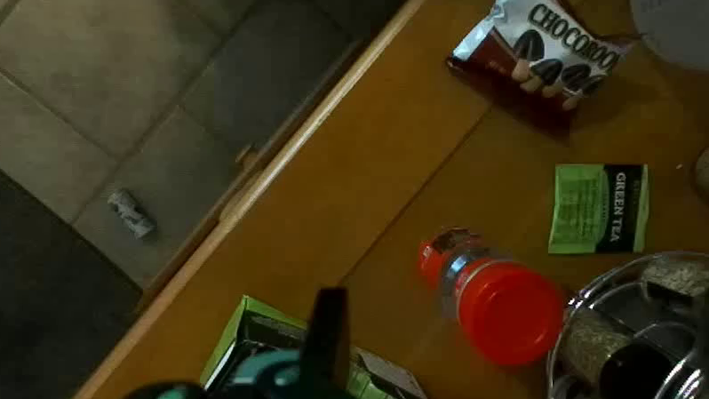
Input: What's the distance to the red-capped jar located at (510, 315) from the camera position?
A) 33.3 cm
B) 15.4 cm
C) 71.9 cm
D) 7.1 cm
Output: A) 33.3 cm
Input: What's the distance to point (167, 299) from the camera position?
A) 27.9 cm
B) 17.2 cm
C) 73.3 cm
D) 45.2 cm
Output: D) 45.2 cm
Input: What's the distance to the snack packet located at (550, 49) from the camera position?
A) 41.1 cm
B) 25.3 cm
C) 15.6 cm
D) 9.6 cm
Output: A) 41.1 cm
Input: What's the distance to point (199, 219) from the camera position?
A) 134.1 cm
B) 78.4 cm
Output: A) 134.1 cm
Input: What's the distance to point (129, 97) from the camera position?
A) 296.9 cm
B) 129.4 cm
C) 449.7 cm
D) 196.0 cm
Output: B) 129.4 cm
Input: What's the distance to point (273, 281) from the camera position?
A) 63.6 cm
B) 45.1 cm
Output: B) 45.1 cm
